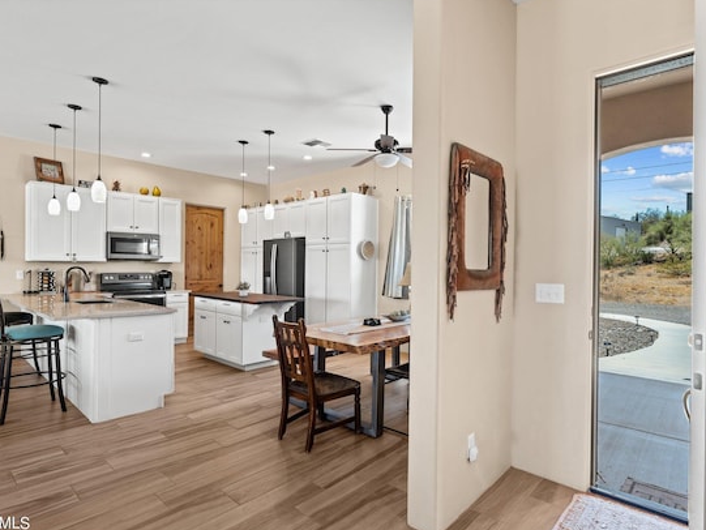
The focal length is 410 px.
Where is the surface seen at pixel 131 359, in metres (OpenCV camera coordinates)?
(-1.81, 0.77, 3.35)

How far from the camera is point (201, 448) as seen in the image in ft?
9.03

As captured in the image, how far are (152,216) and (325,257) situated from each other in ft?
8.86

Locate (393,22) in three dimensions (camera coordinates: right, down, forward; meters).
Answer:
(0.26, -1.58, 2.70)

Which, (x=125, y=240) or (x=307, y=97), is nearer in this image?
(x=307, y=97)

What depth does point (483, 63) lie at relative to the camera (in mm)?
2144

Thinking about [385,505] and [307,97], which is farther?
[307,97]

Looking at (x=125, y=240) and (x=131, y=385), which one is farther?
(x=125, y=240)

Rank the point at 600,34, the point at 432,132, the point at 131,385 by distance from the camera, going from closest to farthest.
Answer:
the point at 432,132, the point at 600,34, the point at 131,385

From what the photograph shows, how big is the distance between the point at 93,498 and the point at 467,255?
2334mm

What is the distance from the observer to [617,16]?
213 centimetres

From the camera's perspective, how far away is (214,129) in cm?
484

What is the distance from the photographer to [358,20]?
8.79 feet

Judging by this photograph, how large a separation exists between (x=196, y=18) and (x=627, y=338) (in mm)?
3259

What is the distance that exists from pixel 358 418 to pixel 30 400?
300cm

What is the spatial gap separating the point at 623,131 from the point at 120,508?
10.9 ft

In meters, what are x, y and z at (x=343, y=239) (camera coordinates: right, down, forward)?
(-0.13, -0.35, 5.68)

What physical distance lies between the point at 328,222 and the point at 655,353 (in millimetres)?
4324

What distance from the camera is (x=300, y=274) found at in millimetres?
6199

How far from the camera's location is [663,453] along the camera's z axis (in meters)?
2.24

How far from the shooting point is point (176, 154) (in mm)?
5905

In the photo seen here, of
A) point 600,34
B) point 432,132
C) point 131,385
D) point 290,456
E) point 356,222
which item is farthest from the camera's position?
point 356,222

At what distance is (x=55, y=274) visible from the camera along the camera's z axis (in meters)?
5.55
